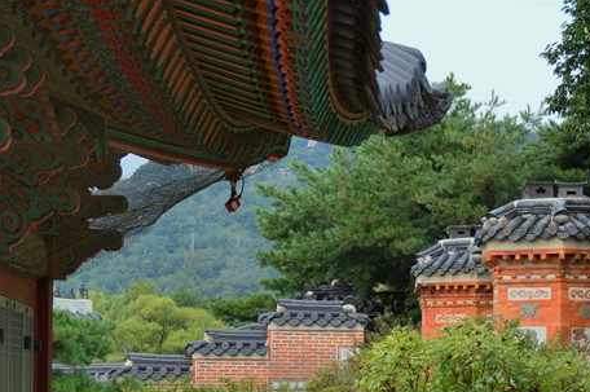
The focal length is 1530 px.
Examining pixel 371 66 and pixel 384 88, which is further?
pixel 384 88

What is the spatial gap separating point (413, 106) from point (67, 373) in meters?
19.5

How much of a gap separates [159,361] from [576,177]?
11220 mm

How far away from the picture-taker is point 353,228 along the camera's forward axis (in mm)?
40865

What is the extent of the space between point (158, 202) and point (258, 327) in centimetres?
2534

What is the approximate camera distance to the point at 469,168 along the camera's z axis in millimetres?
40262

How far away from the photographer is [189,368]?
37.4 metres

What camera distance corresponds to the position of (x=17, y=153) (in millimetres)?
7976

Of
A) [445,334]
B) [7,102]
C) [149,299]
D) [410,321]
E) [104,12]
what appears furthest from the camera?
[149,299]

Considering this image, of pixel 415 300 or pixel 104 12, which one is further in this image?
pixel 415 300

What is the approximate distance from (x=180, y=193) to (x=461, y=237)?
22.1 metres

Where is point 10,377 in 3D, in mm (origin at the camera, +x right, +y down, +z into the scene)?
(-1917, 1223, 10290)

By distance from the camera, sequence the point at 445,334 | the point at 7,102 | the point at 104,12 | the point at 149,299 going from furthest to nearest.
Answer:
the point at 149,299 → the point at 445,334 → the point at 7,102 → the point at 104,12

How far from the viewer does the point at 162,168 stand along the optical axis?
11.2 meters

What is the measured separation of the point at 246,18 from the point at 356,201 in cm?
3610

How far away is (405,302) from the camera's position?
41.3 m

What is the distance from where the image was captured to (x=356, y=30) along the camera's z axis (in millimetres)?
5365

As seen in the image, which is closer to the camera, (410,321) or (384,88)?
(384,88)

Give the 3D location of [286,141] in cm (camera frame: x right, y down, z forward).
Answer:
(-5, -35, 987)

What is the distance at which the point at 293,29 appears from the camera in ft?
17.7

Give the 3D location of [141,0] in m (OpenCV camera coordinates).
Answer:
(-0.57, -0.72, 5.64)

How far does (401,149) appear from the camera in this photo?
141 ft

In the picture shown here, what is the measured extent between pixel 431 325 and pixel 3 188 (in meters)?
24.2
